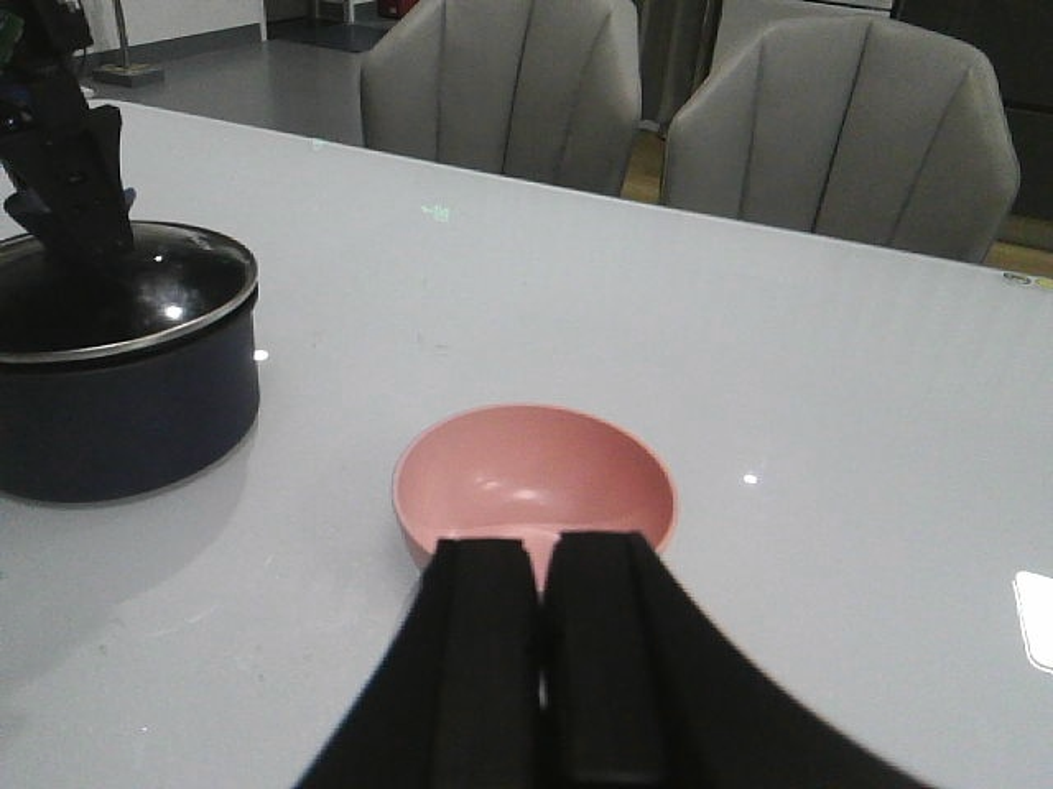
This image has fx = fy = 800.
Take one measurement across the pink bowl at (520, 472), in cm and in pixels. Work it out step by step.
Real size ≈ 13.4 cm
Edges: (394, 495), (673, 495)
Apparent size = 673 - 394 = 279 px
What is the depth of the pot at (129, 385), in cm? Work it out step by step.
Real size ≈ 13.3 cm
Edges: (129, 253), (129, 495)
Apparent size = 495 - 253 = 242 px
Depth = focal length × real size / apparent size = 800 × 13.3 / 242 = 44.0 cm
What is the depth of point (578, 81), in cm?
130.4
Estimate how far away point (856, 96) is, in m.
1.20
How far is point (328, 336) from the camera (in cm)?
60.0
